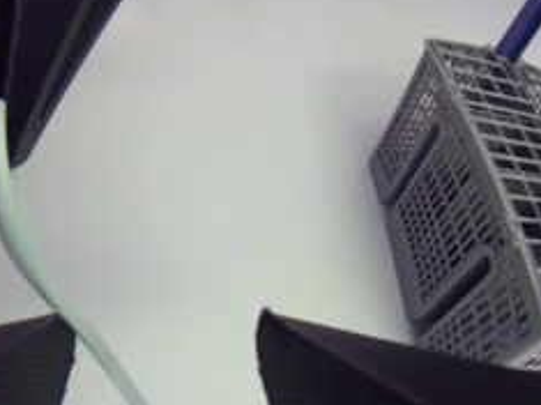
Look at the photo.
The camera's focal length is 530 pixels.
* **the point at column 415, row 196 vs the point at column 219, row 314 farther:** the point at column 415, row 196
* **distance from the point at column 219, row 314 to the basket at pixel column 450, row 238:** 0.145m
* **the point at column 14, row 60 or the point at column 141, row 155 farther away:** the point at column 141, row 155
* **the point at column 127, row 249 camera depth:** 0.313m
